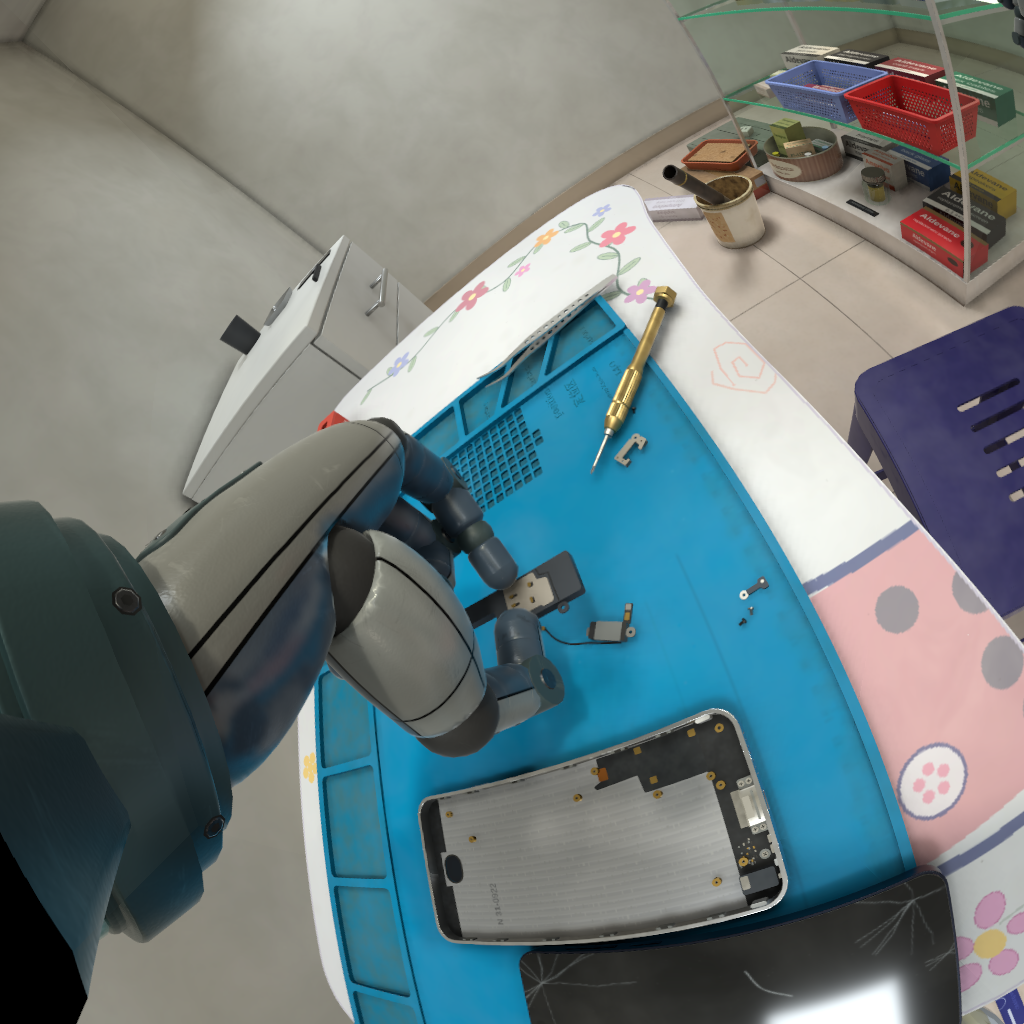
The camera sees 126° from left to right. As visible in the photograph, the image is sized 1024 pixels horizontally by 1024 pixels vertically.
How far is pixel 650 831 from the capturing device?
0.14 m

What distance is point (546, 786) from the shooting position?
168 millimetres

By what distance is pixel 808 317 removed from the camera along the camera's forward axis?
867mm

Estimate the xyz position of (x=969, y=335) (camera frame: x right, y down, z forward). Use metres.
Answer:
(0.469, -0.181, 0.284)

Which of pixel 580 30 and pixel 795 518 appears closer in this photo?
pixel 795 518

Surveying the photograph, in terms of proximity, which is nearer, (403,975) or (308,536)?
(308,536)

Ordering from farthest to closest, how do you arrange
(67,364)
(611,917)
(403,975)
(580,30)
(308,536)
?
(580,30) → (67,364) → (403,975) → (611,917) → (308,536)

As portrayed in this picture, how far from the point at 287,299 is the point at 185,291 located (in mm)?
430

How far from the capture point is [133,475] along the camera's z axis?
62.4 centimetres

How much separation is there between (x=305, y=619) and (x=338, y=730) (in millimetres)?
252

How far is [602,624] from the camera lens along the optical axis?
18.5 centimetres

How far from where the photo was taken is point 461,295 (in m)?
0.43

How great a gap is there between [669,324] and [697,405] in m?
0.07

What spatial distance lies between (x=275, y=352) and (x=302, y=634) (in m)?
0.67

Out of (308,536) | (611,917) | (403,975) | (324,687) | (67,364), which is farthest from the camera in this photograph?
(67,364)

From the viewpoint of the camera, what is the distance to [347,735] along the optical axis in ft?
0.85

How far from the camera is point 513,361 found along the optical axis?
0.31m

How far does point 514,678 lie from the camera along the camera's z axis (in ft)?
0.39

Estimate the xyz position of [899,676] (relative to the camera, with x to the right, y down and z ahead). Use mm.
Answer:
(129, 55, 109)

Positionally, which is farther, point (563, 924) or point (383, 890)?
point (383, 890)

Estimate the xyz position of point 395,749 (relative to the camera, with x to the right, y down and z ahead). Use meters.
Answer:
(-0.064, 0.131, 0.228)

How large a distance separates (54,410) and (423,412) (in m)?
0.74

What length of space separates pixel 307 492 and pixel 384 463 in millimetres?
29
